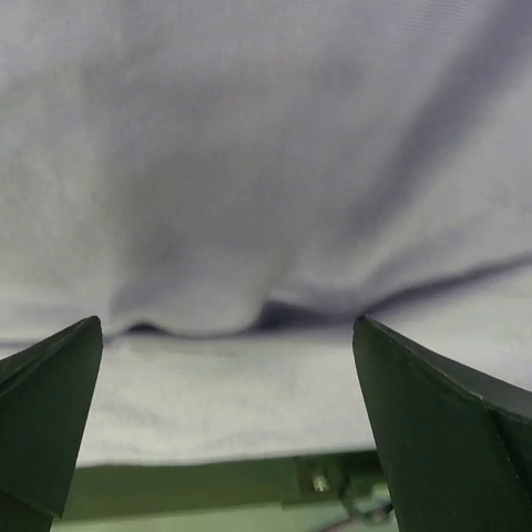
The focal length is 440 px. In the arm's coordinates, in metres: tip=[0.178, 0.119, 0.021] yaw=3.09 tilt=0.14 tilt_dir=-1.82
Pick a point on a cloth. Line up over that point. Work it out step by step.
Cloth: at (175, 165)
Spot straight below the gripper: (225, 286)
Offset right in the picture ≈ -0.014 m
Offset up in the picture ≈ 0.052 m
Picture right, in the arm's axes = (cos(yaw), sin(yaw)) = (cos(3.09), sin(3.09)) = (-0.999, 0.052)
Picture up, in the arm's axes = (-sin(yaw), cos(yaw)) = (-0.052, -0.999)
Move = offset right × picture right + offset up × picture up = -0.014 × (-0.999, 0.052) + 0.052 × (-0.052, -0.999) = (0.011, -0.053) m
Target = tip + move = (0.178, 0.119) + (0.011, -0.053) = (0.189, 0.066) m
Distance to move = √(0.011² + (-0.053)²) = 0.054 m
Lined up before the move (within 0.02 m)? 0.054 ≥ 0.02, so no
